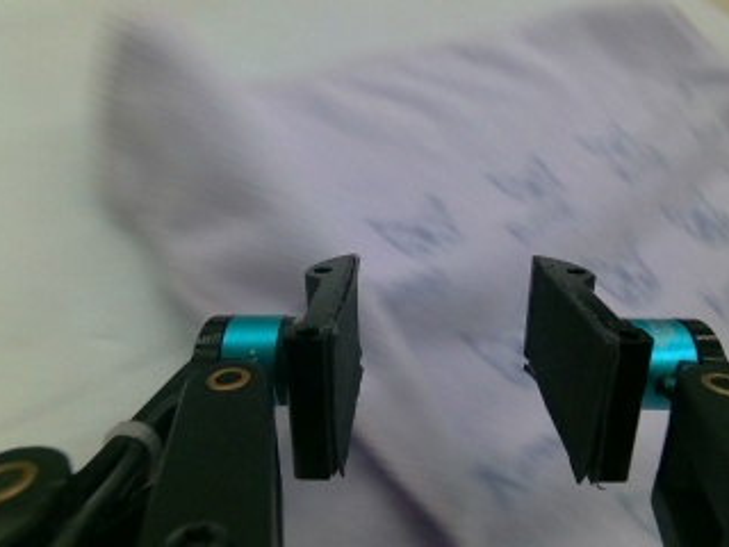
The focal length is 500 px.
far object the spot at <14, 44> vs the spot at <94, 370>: the spot at <14, 44>
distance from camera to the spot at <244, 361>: 7.4 centimetres
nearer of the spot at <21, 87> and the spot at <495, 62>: the spot at <21, 87>
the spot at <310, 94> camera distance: 21.2 centimetres
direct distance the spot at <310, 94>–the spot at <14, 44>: 12.3 centimetres
